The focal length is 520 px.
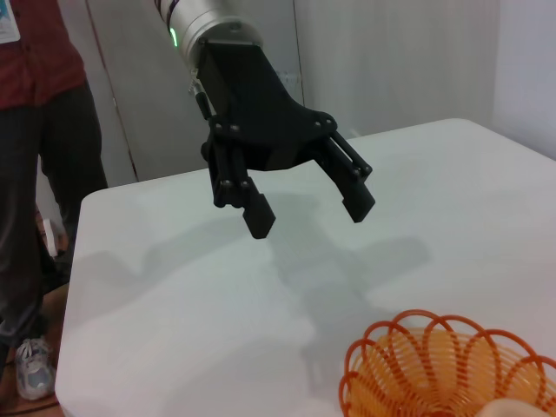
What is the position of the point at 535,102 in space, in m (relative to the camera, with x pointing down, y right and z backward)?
(-0.149, 0.346, -0.730)

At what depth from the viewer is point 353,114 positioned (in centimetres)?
153.1

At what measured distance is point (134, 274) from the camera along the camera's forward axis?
54.5cm

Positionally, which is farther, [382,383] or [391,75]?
[391,75]

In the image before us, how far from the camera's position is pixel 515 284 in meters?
0.482

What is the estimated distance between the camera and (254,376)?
0.409 m

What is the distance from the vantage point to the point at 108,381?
0.417 m

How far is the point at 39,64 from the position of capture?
1.201 metres

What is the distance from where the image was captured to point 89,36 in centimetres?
171.3

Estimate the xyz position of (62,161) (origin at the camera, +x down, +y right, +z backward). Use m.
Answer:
(-0.127, -0.571, -1.372)

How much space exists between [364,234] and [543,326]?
20.2cm

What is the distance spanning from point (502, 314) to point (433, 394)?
0.135m

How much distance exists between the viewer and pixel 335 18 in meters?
1.499

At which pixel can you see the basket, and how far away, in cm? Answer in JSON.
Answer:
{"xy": [417, 356], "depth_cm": 36.1}

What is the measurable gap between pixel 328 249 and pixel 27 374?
119.7 centimetres

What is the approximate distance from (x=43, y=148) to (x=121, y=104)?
53.8cm

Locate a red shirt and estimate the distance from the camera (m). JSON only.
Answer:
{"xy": [45, 61], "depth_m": 1.215}

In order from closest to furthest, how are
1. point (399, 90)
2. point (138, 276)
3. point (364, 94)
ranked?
point (138, 276) < point (399, 90) < point (364, 94)
